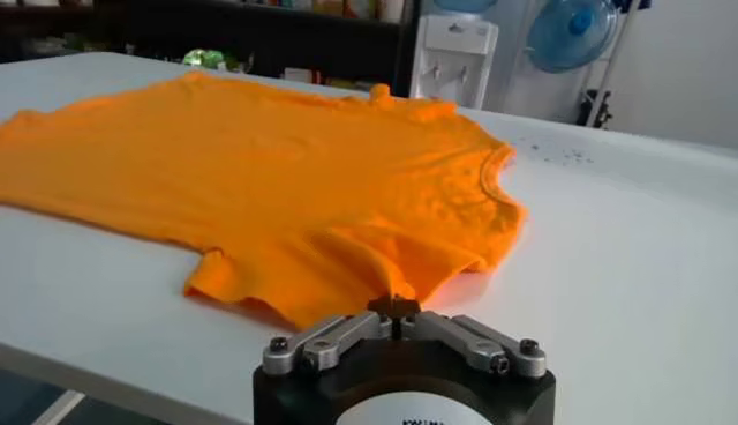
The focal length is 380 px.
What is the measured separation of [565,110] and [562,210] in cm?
169.5

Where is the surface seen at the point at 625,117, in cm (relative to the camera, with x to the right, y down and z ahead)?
(118.8, -45.6, 176.4)

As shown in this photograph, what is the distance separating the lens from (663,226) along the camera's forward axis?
0.355 metres

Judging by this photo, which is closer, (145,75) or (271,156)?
(271,156)

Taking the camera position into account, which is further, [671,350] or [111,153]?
[111,153]

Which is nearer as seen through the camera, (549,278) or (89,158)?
(549,278)

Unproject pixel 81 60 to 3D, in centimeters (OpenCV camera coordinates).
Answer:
(-55.2, -28.9, 70.7)

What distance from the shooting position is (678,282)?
0.282m

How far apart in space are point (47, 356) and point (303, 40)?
1.961 meters

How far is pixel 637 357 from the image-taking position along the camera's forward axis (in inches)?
8.53

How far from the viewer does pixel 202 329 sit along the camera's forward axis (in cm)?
20.6

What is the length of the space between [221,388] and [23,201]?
24.9 centimetres

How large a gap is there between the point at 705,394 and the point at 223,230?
1.024ft

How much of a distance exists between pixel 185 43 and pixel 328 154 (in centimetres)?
209.5

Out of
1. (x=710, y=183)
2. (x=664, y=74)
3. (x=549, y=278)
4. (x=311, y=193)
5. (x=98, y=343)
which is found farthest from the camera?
(x=664, y=74)

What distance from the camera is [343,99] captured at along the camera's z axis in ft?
1.919

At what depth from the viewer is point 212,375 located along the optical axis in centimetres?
18.3

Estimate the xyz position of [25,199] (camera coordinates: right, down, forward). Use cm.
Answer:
(-27.4, -1.2, 29.6)

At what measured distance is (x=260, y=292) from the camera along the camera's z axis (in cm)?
22.8

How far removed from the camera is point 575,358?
0.695ft

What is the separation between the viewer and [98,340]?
194 mm

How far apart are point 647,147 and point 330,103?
1.579ft

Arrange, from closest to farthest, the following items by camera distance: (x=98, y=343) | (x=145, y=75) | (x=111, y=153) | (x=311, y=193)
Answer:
(x=98, y=343) < (x=311, y=193) < (x=111, y=153) < (x=145, y=75)
